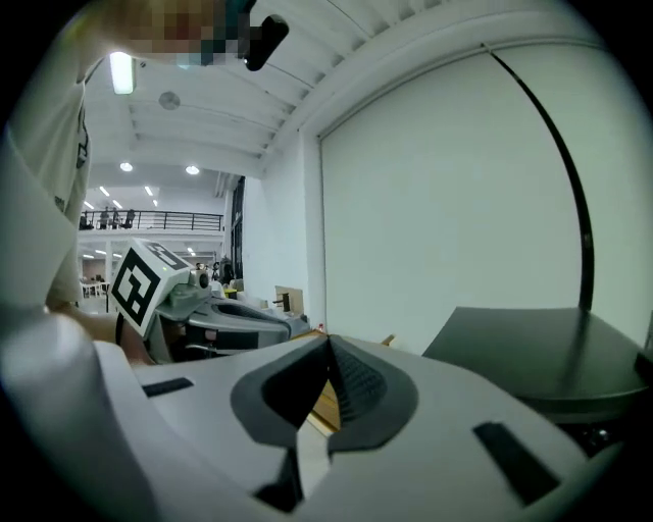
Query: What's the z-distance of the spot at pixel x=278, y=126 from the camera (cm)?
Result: 156
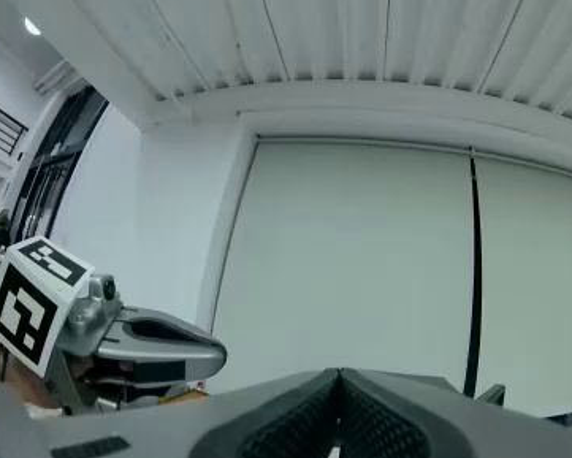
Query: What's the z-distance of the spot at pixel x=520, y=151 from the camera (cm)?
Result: 134
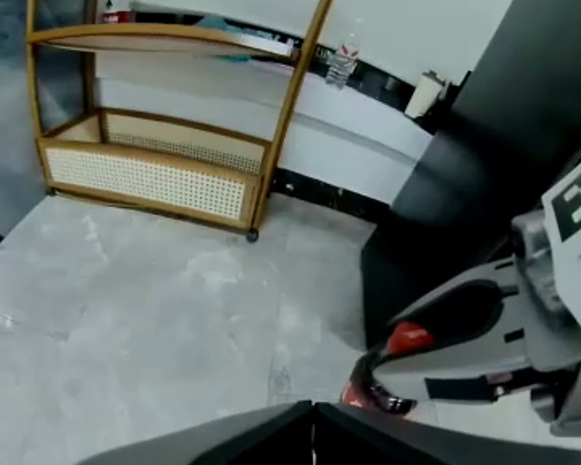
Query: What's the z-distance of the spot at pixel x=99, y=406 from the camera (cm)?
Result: 30
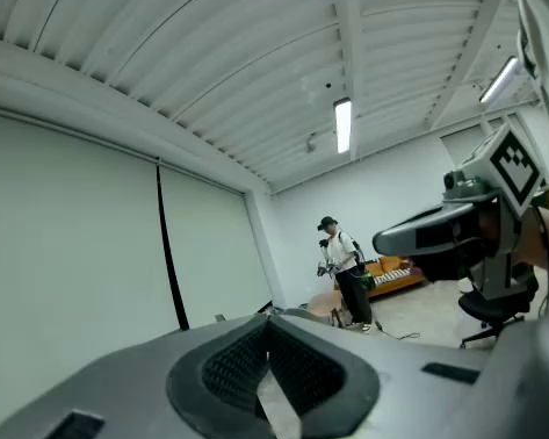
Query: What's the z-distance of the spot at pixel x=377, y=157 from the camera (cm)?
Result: 350
